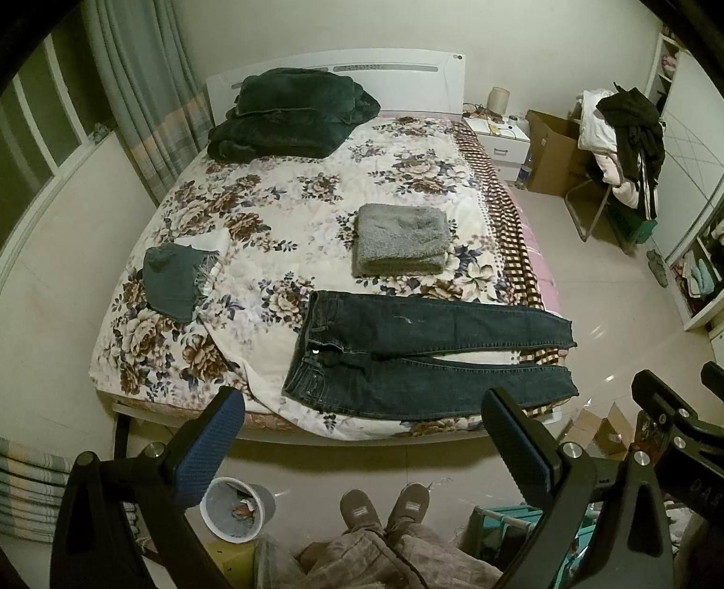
distance from camera to pixel (133, 187) = 1211 millimetres.
pixel of the folded grey towel = (402, 239)
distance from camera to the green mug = Not found.
floral bed (x, y) = (275, 206)
less depth (pixel (562, 178) vs pixel (222, 88)) = Pixel (222, 88).
pixel of the small dark green garment = (174, 279)
